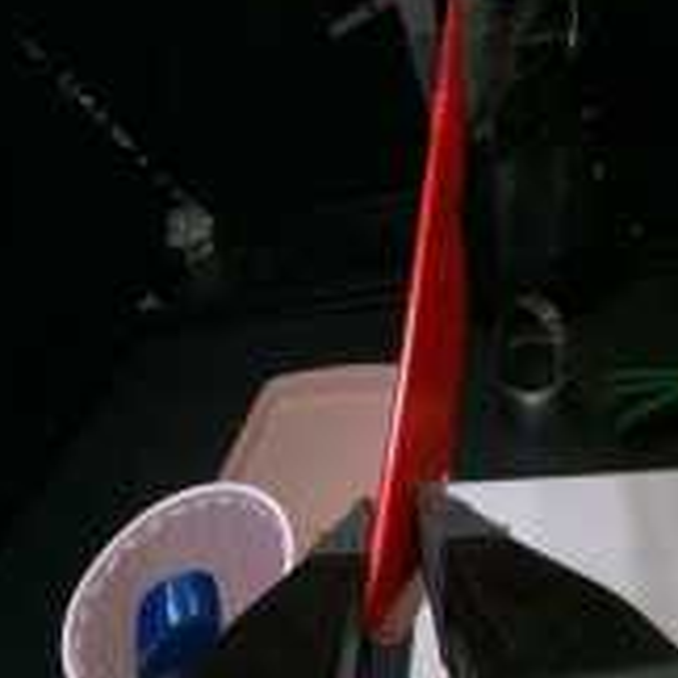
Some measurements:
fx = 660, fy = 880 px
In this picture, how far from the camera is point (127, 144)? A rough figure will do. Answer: 27in
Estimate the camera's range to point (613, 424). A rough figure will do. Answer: 17in
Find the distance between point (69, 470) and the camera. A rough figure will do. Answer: 21in
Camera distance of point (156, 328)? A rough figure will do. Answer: 27in
